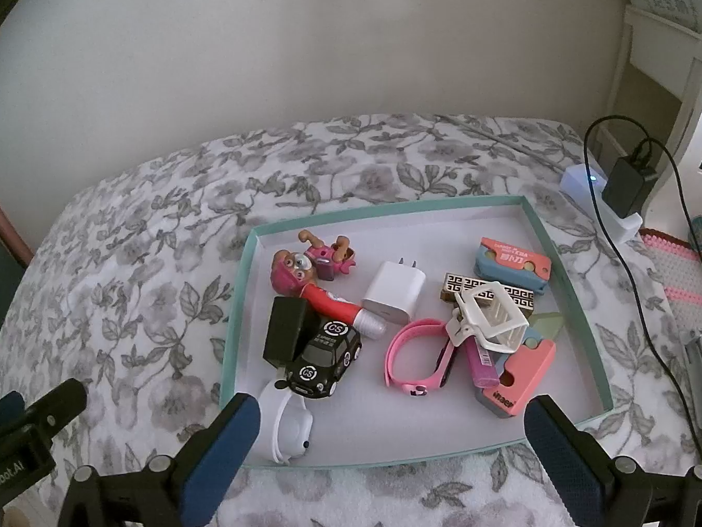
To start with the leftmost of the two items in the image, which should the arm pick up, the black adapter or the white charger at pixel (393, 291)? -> the white charger
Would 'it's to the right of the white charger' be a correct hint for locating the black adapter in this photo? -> yes
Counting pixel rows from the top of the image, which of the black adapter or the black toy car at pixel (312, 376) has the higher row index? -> the black toy car
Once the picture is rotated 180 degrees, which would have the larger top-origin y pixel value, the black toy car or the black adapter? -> the black adapter
